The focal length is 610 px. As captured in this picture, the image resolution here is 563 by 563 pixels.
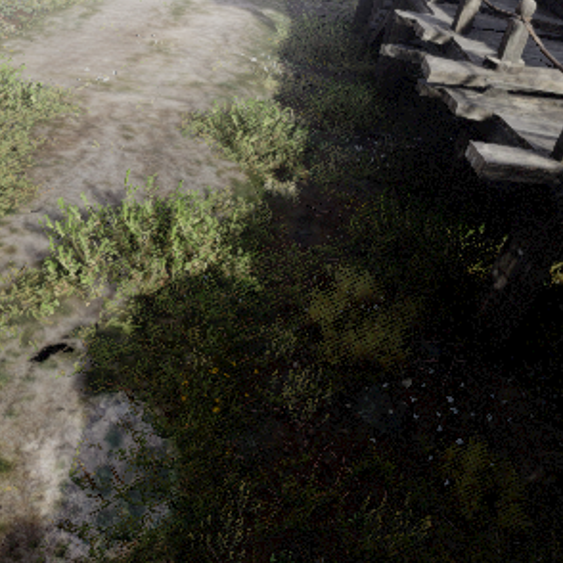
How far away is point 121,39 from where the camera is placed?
11.1 metres

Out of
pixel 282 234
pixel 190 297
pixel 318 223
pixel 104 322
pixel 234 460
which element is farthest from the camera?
pixel 318 223

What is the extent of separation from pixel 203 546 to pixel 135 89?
713 centimetres

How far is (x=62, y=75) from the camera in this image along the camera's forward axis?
358 inches

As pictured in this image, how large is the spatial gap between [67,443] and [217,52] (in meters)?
9.01

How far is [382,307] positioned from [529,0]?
3569 millimetres

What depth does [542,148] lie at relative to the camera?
16.3 feet

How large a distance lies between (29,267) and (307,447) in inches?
107

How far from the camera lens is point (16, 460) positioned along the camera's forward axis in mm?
3956

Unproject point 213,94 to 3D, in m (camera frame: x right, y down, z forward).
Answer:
(-1.06, -2.96, 9.37)

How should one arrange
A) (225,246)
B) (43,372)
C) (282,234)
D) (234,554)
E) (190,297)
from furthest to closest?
(282,234), (225,246), (190,297), (43,372), (234,554)

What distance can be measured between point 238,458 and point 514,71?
4.83 metres

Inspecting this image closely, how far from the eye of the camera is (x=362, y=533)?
4109mm

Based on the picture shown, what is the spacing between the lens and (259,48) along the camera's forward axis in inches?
475

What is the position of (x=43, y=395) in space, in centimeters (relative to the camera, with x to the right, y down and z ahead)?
(-159, 73, 435)

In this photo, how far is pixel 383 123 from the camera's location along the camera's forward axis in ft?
32.0

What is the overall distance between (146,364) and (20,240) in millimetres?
2029

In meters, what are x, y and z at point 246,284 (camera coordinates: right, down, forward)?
(-0.32, -0.01, 5.82)

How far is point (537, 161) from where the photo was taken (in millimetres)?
4569

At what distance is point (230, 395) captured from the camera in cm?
475

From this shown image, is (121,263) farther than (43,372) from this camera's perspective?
Yes

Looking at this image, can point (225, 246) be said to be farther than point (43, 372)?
Yes

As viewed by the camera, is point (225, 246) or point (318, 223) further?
point (318, 223)
